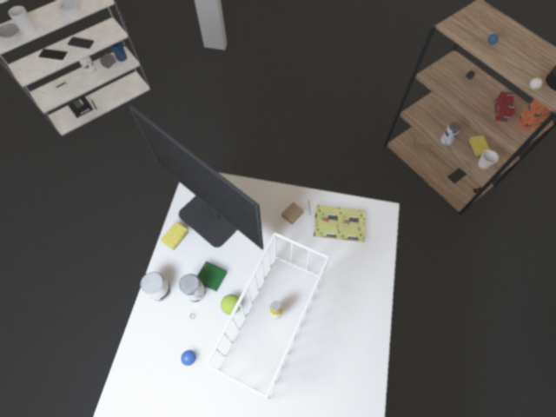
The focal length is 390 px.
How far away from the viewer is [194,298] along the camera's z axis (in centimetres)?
125.8

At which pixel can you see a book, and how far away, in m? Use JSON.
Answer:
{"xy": [340, 223], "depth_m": 1.428}

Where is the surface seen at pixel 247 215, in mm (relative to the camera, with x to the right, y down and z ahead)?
(-89, 19, 1121)

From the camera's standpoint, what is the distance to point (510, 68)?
1593 mm

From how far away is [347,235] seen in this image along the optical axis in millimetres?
1406

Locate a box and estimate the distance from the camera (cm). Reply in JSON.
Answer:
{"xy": [292, 213], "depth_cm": 143.0}

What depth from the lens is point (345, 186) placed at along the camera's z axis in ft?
7.735

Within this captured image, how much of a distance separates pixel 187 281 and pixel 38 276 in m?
1.358

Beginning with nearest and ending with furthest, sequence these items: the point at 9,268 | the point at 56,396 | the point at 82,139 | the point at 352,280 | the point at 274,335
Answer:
the point at 274,335 < the point at 352,280 < the point at 56,396 < the point at 9,268 < the point at 82,139

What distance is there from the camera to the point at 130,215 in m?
2.277

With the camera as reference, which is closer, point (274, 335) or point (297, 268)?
point (274, 335)

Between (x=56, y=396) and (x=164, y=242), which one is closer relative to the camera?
(x=164, y=242)

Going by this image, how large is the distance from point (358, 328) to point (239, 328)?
1.277 ft

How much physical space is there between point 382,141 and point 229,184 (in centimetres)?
171.8

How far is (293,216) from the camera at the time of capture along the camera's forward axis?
1.423 meters

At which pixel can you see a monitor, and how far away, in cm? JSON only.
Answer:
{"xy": [205, 189], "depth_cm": 123.7}

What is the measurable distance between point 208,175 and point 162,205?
130.3cm

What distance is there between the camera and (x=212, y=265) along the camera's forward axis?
52.85 inches

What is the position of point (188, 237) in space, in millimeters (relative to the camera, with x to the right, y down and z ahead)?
(-329, 106, 1420)

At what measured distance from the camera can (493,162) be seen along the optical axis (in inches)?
78.20
